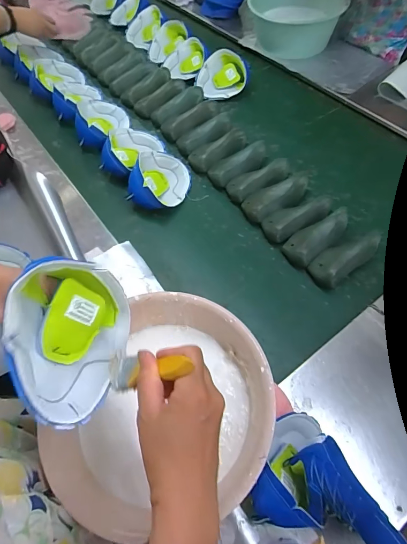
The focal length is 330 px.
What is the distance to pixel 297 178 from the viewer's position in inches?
31.09

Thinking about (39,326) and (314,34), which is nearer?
(39,326)

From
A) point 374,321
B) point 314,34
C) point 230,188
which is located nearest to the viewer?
point 374,321

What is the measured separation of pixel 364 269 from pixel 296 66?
802 millimetres

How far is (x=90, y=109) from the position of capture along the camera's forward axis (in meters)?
0.97

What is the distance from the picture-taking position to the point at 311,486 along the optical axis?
1.334 feet

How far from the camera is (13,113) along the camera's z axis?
1022mm

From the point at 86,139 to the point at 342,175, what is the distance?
690 millimetres

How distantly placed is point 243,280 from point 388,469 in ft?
1.33

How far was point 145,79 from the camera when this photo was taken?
1.06 metres

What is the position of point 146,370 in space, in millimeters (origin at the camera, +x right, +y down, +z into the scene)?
(-52, 89, 301)

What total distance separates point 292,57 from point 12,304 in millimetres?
1223

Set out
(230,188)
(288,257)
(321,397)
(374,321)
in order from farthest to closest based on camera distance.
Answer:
(230,188)
(288,257)
(374,321)
(321,397)

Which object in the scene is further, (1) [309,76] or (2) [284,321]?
(1) [309,76]

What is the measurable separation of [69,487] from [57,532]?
0.197 ft

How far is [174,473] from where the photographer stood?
0.25 m

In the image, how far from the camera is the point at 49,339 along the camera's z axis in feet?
1.10

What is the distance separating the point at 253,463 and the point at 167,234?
1.667 ft

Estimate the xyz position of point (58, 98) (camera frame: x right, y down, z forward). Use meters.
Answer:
(-0.427, -0.509, 0.980)

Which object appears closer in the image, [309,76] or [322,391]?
[322,391]

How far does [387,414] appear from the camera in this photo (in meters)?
0.55

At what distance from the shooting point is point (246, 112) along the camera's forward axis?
998 millimetres

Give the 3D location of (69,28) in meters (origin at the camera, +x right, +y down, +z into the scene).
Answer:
(-0.510, -0.924, 1.265)
